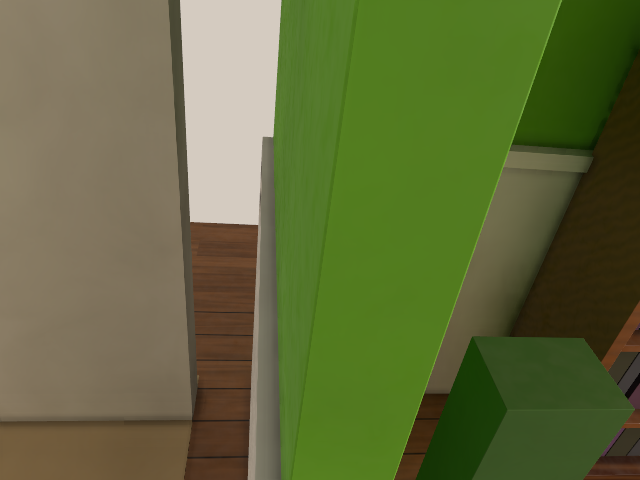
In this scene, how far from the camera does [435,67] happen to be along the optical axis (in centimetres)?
24.7

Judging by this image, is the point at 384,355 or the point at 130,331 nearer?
the point at 384,355

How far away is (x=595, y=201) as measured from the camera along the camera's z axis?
4.464 ft

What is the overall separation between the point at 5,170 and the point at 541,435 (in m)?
1.29

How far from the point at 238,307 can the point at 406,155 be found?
2038 millimetres

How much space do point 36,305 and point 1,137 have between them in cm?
50.6

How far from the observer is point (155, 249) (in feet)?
4.29

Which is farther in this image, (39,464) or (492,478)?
(39,464)

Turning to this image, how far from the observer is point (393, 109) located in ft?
0.84

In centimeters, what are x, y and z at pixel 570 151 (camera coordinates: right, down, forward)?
(71.2, -25.1, 138.9)

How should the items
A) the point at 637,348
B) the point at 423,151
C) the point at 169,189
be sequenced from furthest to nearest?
the point at 637,348, the point at 169,189, the point at 423,151

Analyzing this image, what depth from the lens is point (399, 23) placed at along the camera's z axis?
0.23m

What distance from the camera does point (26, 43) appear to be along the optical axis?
3.270ft

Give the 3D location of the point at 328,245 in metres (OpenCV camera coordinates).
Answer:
(0.005, 0.003, 0.303)

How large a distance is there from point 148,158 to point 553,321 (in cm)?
127.5

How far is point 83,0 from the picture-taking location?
3.156 feet

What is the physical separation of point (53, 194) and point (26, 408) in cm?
85.5

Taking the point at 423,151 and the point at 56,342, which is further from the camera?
the point at 56,342

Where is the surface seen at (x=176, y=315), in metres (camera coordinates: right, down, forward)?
(-0.424, 0.223, 1.445)

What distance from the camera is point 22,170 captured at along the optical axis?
1149 millimetres

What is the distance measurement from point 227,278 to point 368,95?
2.21 metres

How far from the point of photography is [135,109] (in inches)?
42.98

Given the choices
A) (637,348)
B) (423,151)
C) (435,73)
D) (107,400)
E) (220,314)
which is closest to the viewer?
(435,73)
